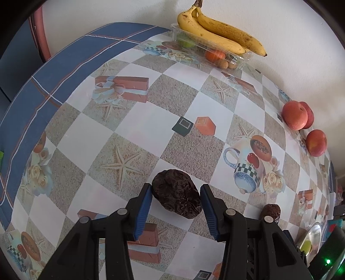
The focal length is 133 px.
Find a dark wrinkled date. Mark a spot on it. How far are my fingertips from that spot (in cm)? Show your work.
Where the fingertips would meet: pixel (174, 185), depth: about 13.1 cm
Dark wrinkled date: pixel (177, 197), depth: about 9.8 cm
Forward = object depth - fingertip depth = 9.8 - 13.1 = -3.3 cm
Right of the fingertips: about 0.2 cm
Down from the fingertips: about 0.1 cm
Distance = sqrt(forward^2 + right^2 + down^2) = sqrt((-3.3)^2 + 0.2^2 + 0.1^2) = 3.3 cm
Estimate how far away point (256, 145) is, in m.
0.177
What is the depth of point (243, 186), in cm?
15.4
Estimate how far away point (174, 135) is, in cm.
15.7
